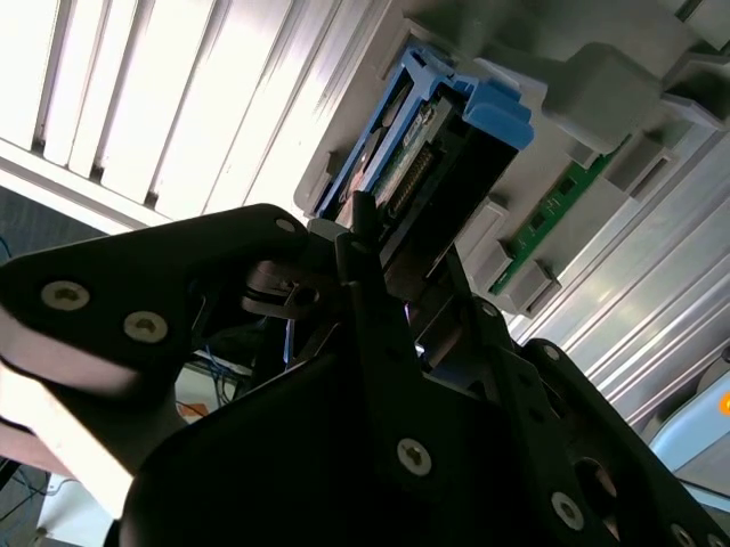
The distance between the camera and the spot at (311, 104) comes out to 29.2 centimetres.
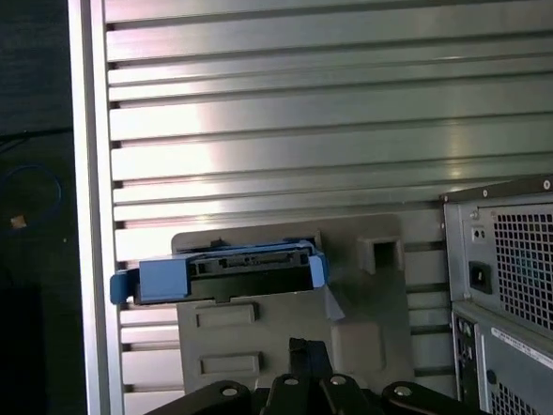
The distance between the camera and the spot at (465, 88) comes out to 35.6 centimetres.
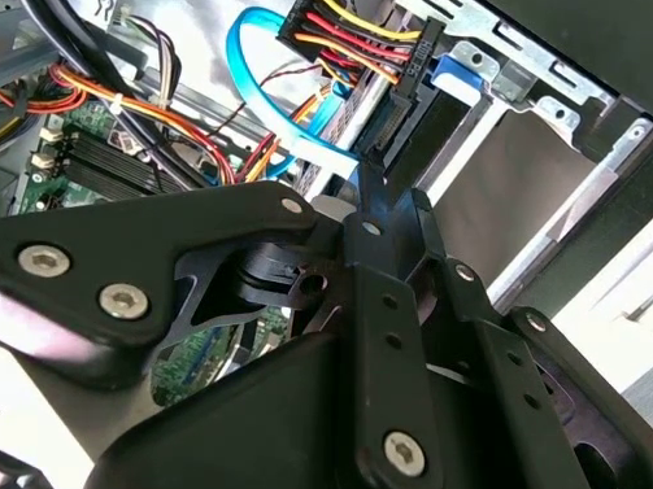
The distance between the camera and the spot at (255, 131) comes out to 34.7 centimetres.
